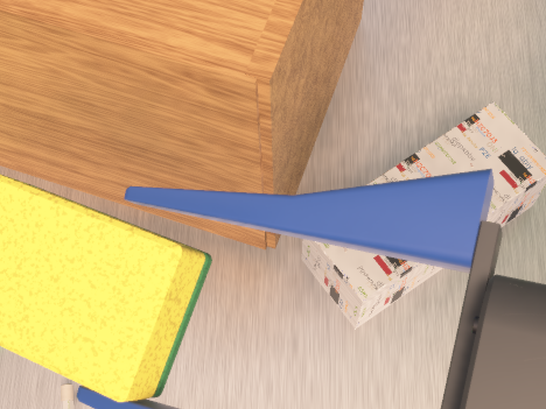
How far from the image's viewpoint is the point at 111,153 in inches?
24.55

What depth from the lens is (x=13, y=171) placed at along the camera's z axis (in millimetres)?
730

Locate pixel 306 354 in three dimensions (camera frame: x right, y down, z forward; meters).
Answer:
(0.026, 0.120, 0.656)

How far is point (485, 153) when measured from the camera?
649 millimetres

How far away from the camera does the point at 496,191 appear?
635mm

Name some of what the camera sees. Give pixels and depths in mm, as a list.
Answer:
- sponge (70,287): 279 mm

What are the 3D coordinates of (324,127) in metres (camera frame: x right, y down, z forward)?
(0.046, -0.068, 0.744)

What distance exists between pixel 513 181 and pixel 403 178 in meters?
0.084

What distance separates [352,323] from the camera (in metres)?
0.659

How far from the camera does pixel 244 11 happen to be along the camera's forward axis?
0.488 meters

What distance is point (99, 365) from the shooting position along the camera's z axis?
27.1cm

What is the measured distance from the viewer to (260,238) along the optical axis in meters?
0.675
